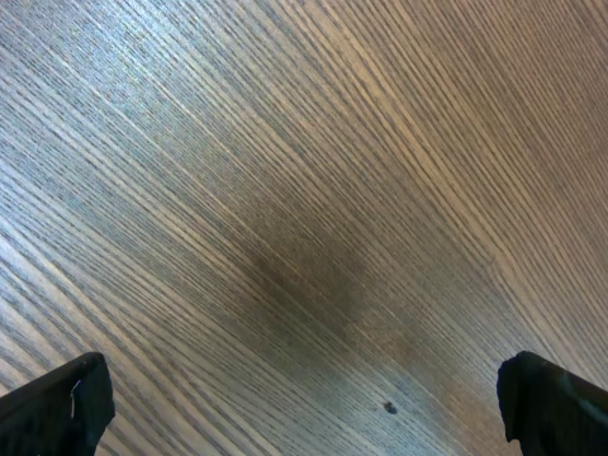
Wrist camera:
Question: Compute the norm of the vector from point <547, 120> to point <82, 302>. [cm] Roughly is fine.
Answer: 20

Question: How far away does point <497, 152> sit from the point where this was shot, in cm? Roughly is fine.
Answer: 18

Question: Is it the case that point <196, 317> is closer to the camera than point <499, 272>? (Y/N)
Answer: Y

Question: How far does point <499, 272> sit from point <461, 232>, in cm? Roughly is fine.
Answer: 3

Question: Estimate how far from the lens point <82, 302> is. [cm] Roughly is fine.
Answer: 15

